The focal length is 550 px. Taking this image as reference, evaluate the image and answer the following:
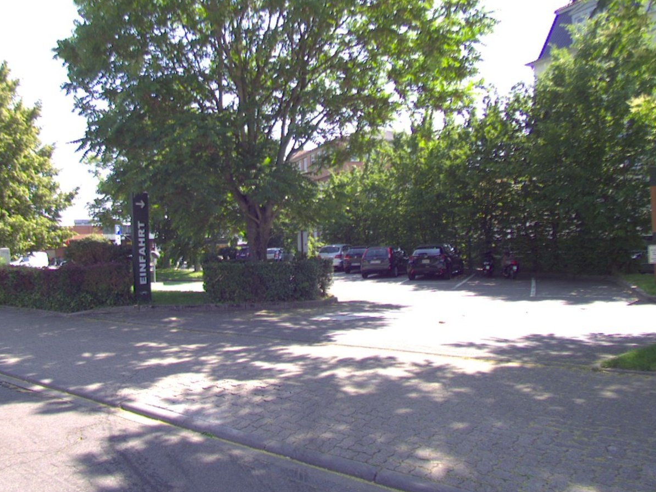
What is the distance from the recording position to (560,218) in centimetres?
2140

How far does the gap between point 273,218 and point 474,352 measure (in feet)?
30.8

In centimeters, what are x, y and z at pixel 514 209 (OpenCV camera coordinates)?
(743, -144, 2377)

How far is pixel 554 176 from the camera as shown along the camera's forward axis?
20429 millimetres

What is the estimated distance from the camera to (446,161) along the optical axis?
28.4 meters

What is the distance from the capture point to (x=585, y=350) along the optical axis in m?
7.62

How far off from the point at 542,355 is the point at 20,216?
73.9 feet

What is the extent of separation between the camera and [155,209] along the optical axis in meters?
17.2

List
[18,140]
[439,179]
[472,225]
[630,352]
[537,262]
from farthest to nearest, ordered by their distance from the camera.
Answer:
[439,179], [472,225], [537,262], [18,140], [630,352]

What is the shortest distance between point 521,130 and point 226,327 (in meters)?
17.5

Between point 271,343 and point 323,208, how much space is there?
22.6ft

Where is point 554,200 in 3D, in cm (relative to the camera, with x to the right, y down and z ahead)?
(773, -152, 2059)

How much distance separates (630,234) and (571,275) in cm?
276

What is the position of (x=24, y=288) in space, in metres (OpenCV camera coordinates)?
(-7.87, 1.07, 13.33)

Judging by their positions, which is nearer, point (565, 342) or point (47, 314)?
point (565, 342)

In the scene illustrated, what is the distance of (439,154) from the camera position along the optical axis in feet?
96.5

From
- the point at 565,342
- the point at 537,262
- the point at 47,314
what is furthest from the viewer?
the point at 537,262

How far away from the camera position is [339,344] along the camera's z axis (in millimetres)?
8435

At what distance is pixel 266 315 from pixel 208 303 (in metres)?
1.95

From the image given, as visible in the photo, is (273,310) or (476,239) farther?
(476,239)

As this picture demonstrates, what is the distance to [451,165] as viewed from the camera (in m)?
25.3

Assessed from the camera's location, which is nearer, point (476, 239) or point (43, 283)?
point (43, 283)

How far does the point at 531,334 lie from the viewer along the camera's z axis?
29.4ft
